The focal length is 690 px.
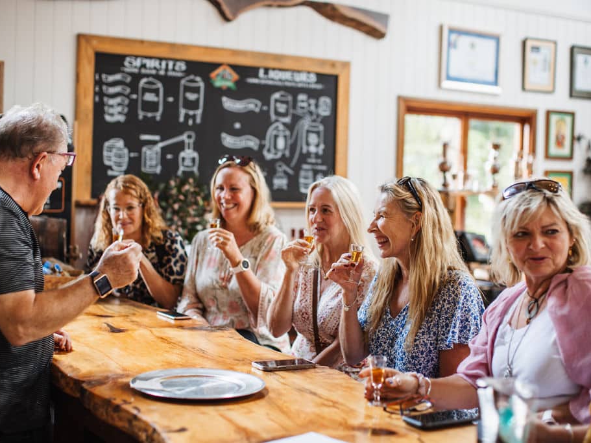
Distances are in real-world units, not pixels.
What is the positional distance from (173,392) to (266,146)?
3966 millimetres

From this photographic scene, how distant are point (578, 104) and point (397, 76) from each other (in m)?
2.00

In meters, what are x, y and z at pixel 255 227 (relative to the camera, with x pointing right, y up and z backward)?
(-0.21, -0.03, -3.58)

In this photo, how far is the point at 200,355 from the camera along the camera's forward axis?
2294 mm

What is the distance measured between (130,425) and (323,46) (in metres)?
4.59

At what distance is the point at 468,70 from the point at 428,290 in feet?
14.3

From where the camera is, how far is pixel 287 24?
558 centimetres

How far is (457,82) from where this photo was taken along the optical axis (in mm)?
6171

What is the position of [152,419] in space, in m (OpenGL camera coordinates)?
(-0.33, -0.46, -1.58)

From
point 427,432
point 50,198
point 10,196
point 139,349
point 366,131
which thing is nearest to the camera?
point 427,432

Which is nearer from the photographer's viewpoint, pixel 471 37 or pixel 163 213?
pixel 163 213

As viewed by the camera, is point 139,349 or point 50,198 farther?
point 50,198

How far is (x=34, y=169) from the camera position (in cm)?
202

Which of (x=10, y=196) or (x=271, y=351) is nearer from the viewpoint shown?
(x=10, y=196)

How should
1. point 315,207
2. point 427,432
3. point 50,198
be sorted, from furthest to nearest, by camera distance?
point 50,198 > point 315,207 > point 427,432

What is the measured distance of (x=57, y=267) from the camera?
3.73m

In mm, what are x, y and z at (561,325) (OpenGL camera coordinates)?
(666, -260, -1715)

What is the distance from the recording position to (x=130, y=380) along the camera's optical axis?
194cm

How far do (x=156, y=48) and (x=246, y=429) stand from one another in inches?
163

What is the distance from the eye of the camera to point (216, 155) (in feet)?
17.7

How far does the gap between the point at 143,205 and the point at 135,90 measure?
5.71ft

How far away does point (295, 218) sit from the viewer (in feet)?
18.7

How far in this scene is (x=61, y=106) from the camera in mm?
4929
